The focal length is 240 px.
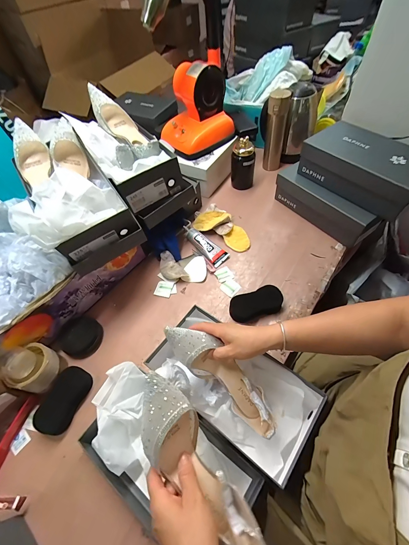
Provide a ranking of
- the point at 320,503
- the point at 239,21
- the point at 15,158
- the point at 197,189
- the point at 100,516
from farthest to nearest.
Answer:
the point at 239,21 → the point at 197,189 → the point at 15,158 → the point at 100,516 → the point at 320,503

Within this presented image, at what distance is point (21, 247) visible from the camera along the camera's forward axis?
570 millimetres

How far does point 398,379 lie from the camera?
0.259 meters

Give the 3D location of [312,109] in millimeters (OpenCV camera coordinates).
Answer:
(378, -569, 862)

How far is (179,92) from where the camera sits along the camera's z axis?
2.498ft

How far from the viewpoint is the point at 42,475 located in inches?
17.76

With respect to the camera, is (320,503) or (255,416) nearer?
(320,503)

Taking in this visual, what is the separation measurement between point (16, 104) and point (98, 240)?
2.405 m

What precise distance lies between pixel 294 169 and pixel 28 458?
3.116ft

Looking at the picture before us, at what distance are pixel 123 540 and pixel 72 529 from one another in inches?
3.62

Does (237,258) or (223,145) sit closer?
(237,258)

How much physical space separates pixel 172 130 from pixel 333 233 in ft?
1.928

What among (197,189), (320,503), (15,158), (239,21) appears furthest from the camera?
(239,21)

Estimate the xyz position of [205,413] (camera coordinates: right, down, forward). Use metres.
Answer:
(0.003, 0.262, 0.450)

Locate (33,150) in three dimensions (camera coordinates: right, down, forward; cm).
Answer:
(-37.7, -26.8, 54.8)

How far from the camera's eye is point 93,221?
1.524 ft

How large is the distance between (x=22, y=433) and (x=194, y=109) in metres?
0.924

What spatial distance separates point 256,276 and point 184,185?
0.306 meters

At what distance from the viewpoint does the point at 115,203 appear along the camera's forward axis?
0.520 metres

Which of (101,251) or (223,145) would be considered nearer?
(101,251)

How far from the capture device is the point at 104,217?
47.6 cm

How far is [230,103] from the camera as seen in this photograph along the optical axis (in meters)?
0.932

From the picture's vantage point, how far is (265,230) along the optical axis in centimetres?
75.1
